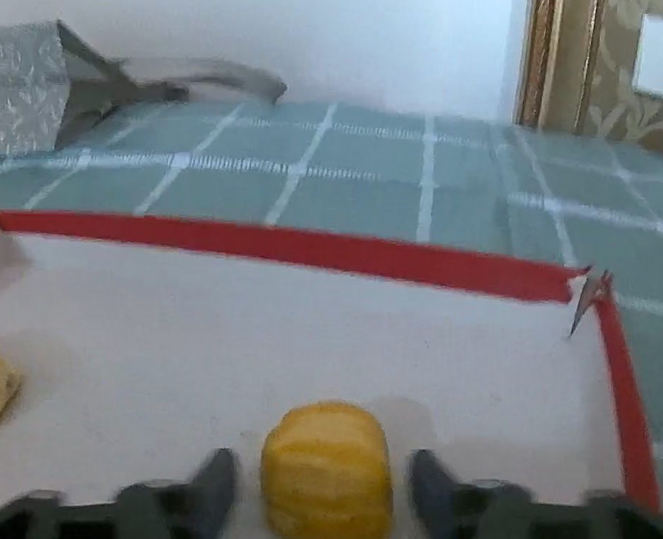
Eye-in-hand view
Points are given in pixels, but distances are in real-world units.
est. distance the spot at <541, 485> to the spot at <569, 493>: 1 cm
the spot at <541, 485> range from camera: 16 cm
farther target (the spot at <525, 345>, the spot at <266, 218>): The spot at <266, 218>
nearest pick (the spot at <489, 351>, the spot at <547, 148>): The spot at <489, 351>
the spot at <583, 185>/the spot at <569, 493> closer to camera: The spot at <569, 493>
